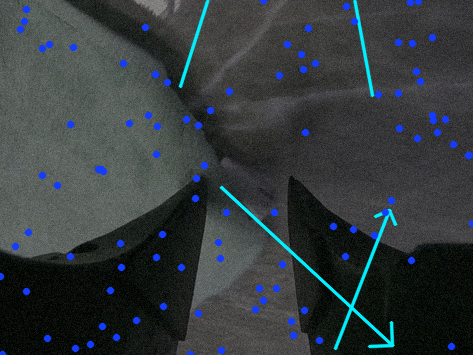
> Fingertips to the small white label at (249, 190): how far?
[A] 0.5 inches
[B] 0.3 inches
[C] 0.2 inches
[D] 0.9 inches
[D]
